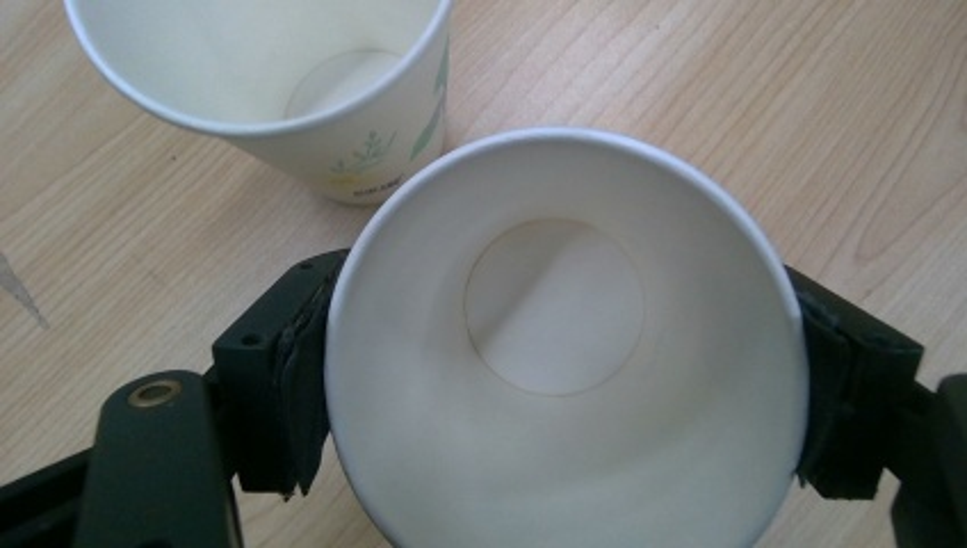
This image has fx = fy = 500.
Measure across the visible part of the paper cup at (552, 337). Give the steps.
Actual span ≈ 7.1 cm
Edge pixels: (329, 337), (801, 337)
Span in pixels = 801 - 329 = 472 px
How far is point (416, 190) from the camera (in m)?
0.075
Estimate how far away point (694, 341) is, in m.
0.094
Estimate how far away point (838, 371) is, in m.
0.067
